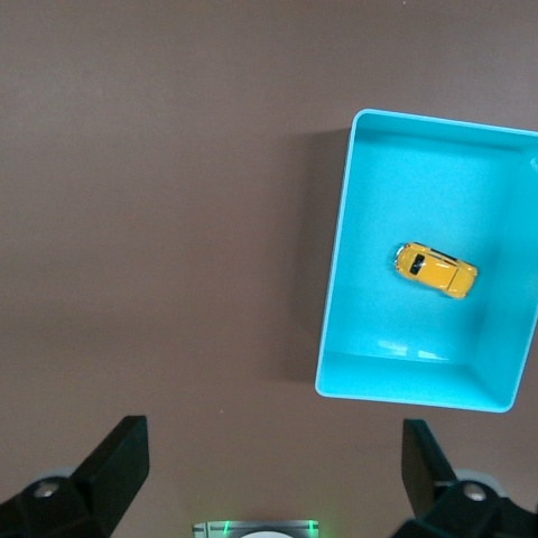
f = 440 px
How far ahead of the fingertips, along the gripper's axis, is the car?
376 mm.
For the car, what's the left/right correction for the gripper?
Right: 174 mm.
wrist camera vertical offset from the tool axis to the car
Up: 18 mm.
